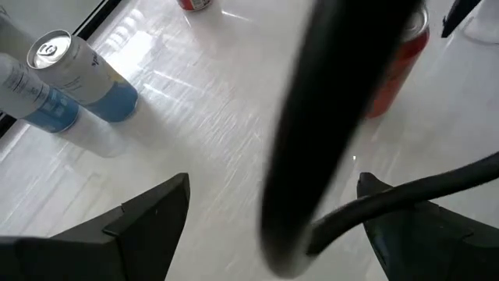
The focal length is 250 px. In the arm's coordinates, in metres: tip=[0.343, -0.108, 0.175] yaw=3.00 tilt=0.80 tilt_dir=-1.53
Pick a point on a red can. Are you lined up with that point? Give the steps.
Red can: at (416, 33)
Going straight down, the gripper lands at: (293, 230)
Error right in the picture ≈ 0.108 m
Error up in the picture ≈ 0.127 m
Picture right, in the arm's axes = (cos(yaw), sin(yaw)) = (cos(3.00), sin(3.00)) = (-0.990, 0.141)
Picture up, in the arm's axes = (-sin(yaw), cos(yaw)) = (-0.141, -0.990)
Move = error right × picture right + error up × picture up = 0.108 × (-0.990, 0.141) + 0.127 × (-0.141, -0.990) = (-0.125, -0.111) m
Goal = tip + move = (0.343, -0.108) + (-0.125, -0.111) = (0.218, -0.219) m
Length of the move = √((-0.125)² + (-0.111)²) = 0.167 m
Lined up (within 0.02 m)? 0.167 ≥ 0.02, so no
